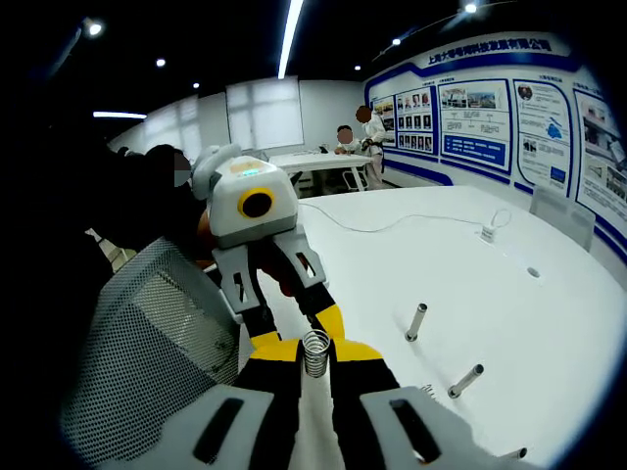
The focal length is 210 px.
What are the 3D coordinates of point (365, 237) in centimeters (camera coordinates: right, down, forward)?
(11.5, -1.1, 47.9)

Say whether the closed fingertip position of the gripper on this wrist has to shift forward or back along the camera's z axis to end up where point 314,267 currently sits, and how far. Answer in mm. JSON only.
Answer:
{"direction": "forward", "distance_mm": 48}

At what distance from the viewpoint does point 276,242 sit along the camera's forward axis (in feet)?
0.586

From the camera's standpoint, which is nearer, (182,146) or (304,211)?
(304,211)

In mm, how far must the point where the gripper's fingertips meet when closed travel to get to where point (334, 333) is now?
21

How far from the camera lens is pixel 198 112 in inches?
134.60

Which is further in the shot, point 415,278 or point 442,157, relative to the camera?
point 442,157

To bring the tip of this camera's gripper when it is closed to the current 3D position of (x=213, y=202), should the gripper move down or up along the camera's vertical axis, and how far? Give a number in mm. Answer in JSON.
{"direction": "up", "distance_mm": 91}

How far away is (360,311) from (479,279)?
24.6 cm

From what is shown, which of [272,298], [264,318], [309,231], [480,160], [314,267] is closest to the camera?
[264,318]

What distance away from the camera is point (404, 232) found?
19.10 inches

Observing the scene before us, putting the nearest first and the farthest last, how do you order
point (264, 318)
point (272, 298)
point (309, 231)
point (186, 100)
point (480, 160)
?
point (264, 318)
point (272, 298)
point (309, 231)
point (480, 160)
point (186, 100)

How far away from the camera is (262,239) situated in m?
0.178

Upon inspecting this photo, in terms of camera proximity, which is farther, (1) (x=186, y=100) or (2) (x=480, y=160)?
(1) (x=186, y=100)

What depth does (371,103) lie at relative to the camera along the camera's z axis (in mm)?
3769

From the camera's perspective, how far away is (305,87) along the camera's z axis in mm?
3697

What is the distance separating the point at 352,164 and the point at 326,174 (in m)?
0.815

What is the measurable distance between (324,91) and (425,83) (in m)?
2.504

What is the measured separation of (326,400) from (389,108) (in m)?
4.330

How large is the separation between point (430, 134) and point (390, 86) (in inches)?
57.99

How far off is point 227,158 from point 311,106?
15.771 feet

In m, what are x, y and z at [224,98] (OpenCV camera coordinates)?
(-2.045, -3.191, 3.437)

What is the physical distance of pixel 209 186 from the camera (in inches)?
5.61

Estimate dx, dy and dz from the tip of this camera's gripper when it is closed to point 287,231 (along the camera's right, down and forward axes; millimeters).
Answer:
(-31, -71, 63)

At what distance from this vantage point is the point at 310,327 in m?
0.264

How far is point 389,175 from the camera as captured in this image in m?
3.963

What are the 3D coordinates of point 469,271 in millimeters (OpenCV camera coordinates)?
(298, 58, 321)
